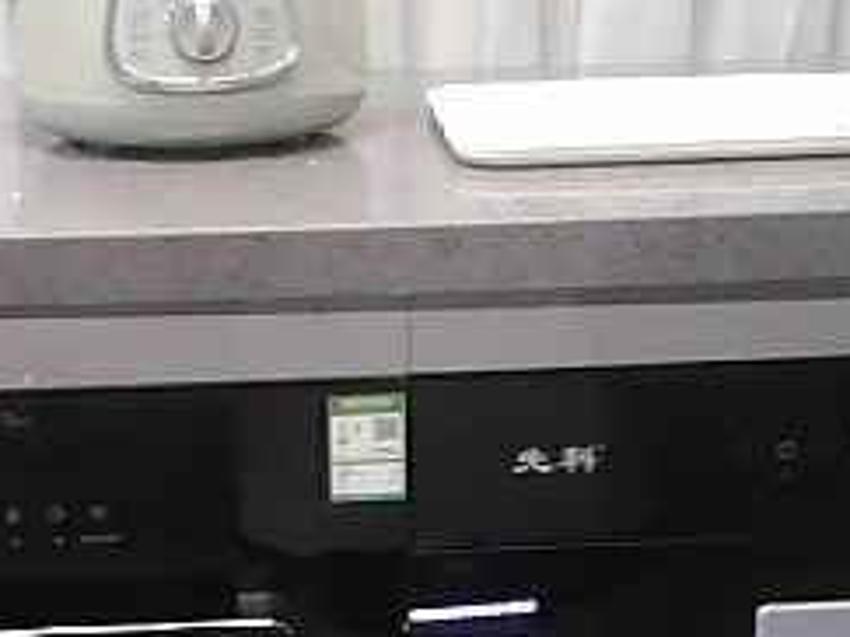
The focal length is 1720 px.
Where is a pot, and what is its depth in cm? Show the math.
Location: (162, 33)
Endpoints: (15, 36), (365, 36)
Apparent span = 365 - 15 = 350 px
Physical span: about 23.2 cm
Distance from the camera = focal length * physical span / apparent span = 1720 * 23.2 / 350 = 114.0 cm
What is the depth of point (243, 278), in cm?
91.7
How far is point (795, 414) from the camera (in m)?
0.976
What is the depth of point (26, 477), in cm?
95.9
